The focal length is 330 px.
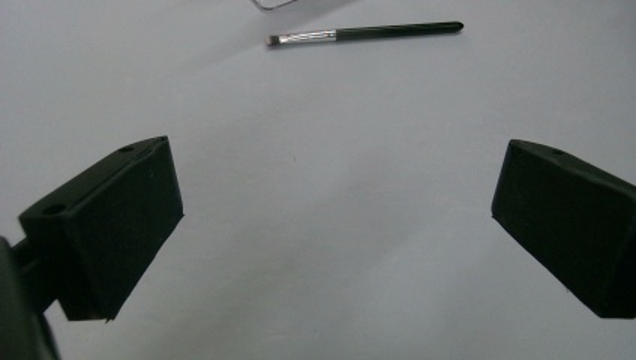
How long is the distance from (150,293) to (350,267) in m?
0.091

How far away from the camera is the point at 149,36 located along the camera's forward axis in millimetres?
217

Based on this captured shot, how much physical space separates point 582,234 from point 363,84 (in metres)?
0.168

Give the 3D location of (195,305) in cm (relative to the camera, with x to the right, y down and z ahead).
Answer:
(-5.4, 5.5, 14.2)

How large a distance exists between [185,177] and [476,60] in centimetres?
21.5

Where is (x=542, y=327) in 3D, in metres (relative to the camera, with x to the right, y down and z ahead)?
(0.106, 0.070, 0.152)

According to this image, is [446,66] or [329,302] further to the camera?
[446,66]

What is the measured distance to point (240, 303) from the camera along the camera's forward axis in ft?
0.474

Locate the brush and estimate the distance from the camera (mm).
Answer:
[363,30], 234 mm

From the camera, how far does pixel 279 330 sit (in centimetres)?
14.1

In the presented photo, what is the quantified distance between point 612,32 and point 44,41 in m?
0.426

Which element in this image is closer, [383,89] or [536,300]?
[536,300]

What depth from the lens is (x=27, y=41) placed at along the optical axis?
0.670ft

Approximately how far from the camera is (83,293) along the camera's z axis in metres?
0.060

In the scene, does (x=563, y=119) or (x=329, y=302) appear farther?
(x=563, y=119)

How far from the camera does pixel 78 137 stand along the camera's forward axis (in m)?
0.177

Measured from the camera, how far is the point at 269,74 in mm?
212

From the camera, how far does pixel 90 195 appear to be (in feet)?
0.199
